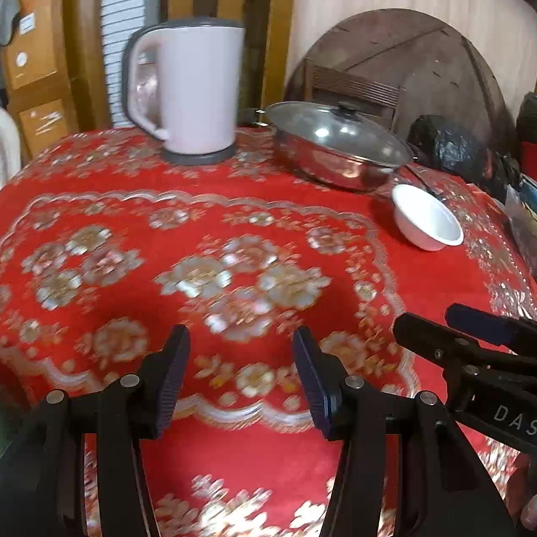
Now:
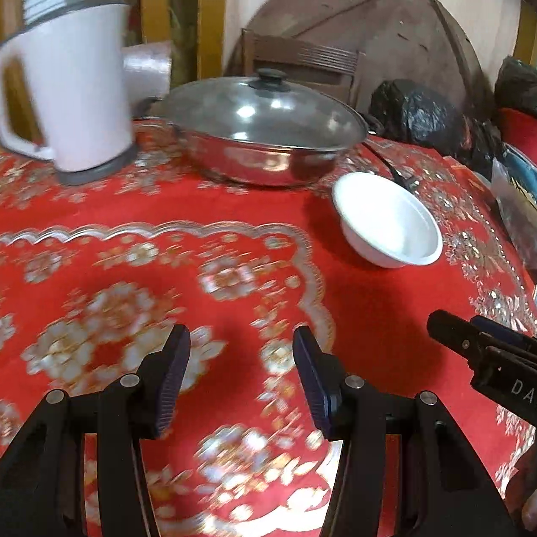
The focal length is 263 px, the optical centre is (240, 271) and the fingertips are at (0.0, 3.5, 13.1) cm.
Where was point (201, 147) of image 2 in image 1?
[298, 151]
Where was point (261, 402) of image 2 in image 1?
[357, 318]
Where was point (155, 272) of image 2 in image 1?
[274, 231]
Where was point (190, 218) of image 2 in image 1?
[293, 201]
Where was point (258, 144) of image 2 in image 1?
[341, 152]
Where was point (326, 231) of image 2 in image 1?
[385, 222]
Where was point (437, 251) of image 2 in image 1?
[460, 239]
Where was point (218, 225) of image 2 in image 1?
[313, 208]
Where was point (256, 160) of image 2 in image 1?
[337, 167]
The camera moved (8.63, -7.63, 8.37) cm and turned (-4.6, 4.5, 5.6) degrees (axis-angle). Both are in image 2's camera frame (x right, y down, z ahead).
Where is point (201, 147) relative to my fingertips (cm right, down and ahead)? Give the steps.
Same point in image 1: (298, 151)
Lens distortion: too large to triangulate
Depth: about 25.2 cm
Right of the camera: about -4.0 cm
Down from the camera: about -12.9 cm
Offset = (right, down, depth) - fingertips = (-4.0, -12.9, 25.2) - (0.0, 3.5, 13.1) = (-4.0, -16.4, 12.1) cm
Would closing now pinch that exact spot? no
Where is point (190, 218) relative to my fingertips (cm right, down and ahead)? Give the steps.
Same point in image 1: (293, 201)
Lens distortion: small
Without the rotation = (293, 201) rotated by (4.6, -4.5, -5.6) degrees = (265, 175)
Shift in x = 265 - 190 = 75 px
Pixels from centre = 265 - 240 = 25 px
Depth = (focal length * move right - pixels from centre * move ahead) / shift = (263 * 8.63 - 25 * 8.37) / 75 = (2269.69 - 209.25) / 75 = 2060.44 / 75 = 27.5 cm
Right of the camera = (x - centre x) * depth / focal length = (190 - 240) * 27.5 / 263 = -5.2 cm
Down from the camera = (y - centre y) * depth / focal length = (218 - 271) * 27.5 / 263 = -5.5 cm
Offset = (right, down, depth) - fingertips = (-5.2, -5.5, 27.5) - (0.0, 3.5, 13.1) = (-5.2, -9.0, 14.4) cm
Would closing now pinch that exact spot? no
